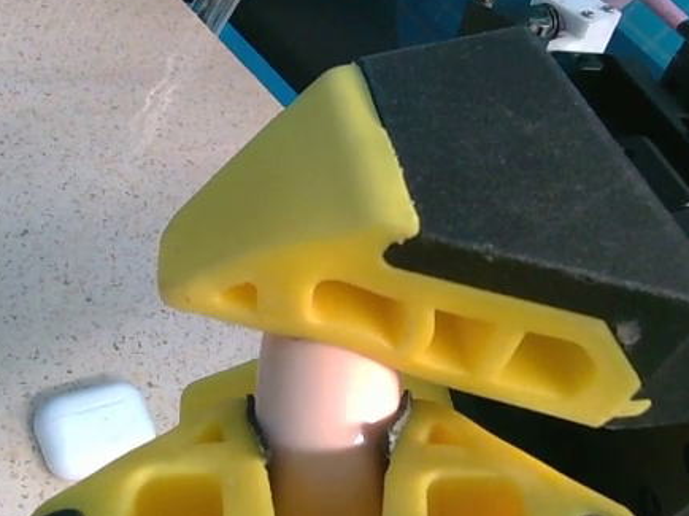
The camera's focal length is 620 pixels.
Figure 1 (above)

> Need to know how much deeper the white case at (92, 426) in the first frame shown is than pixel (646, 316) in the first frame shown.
0.250m
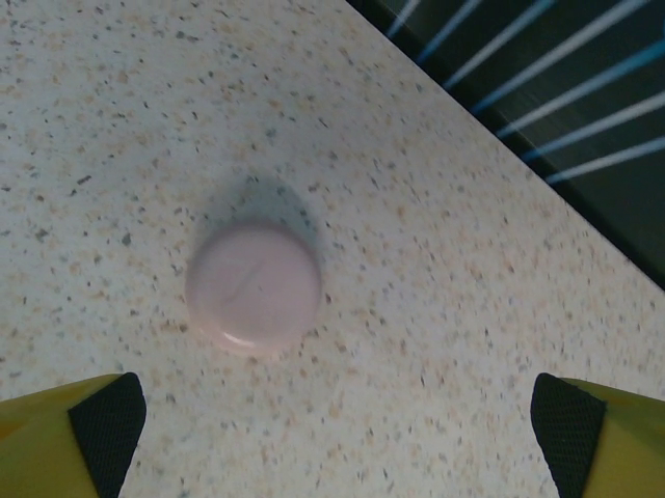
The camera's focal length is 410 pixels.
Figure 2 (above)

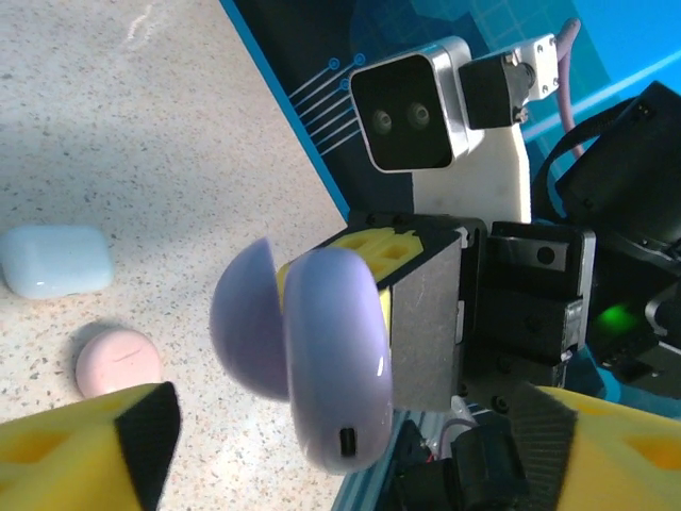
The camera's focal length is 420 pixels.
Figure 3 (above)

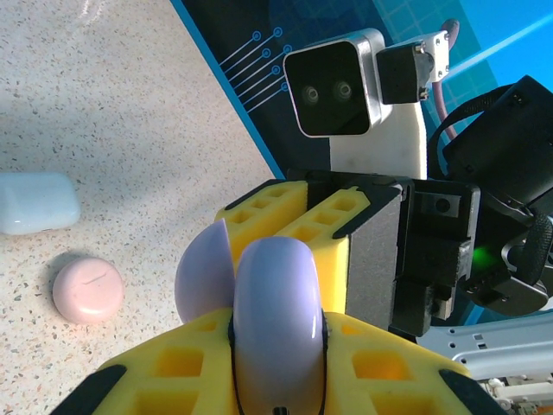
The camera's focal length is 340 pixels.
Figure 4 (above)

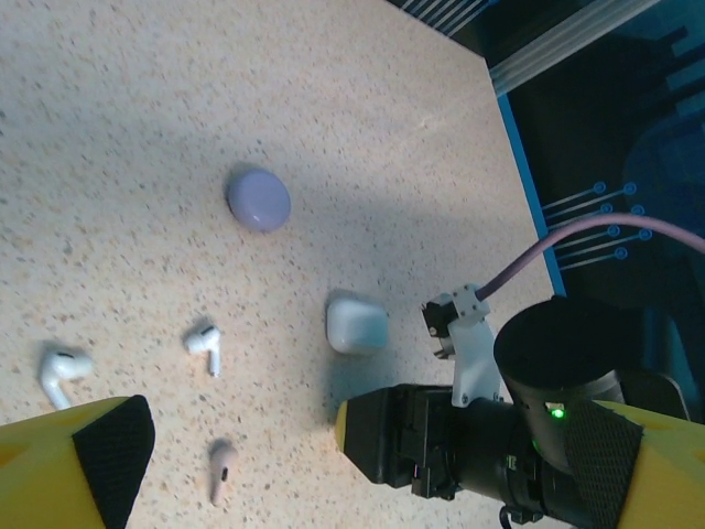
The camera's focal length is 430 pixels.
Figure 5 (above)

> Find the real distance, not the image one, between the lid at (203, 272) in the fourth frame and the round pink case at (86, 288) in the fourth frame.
0.186m
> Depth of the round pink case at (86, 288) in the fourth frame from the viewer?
0.236m
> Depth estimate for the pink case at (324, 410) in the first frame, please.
0.079m
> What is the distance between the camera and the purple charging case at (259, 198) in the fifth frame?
0.318m
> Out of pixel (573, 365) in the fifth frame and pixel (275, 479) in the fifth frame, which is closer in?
Pixel (573, 365) in the fifth frame
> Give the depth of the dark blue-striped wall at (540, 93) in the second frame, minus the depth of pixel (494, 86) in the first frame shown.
0.087m
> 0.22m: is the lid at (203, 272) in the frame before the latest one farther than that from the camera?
No
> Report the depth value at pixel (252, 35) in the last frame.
0.388m
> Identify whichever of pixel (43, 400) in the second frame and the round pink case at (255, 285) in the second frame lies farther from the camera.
The round pink case at (255, 285) in the second frame
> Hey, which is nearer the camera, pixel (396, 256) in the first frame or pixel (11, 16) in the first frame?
Pixel (396, 256) in the first frame
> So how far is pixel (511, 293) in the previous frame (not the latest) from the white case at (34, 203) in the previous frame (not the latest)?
0.327m
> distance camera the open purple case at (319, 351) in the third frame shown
0.073m
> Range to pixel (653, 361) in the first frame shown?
0.070m
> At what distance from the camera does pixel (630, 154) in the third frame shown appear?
0.169m
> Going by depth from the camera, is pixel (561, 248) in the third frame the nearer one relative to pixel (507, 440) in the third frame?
Yes
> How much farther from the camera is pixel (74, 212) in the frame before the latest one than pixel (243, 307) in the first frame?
0.175m
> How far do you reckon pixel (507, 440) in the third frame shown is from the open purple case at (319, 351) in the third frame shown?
0.392m
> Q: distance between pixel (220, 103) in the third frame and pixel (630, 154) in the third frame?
0.447m
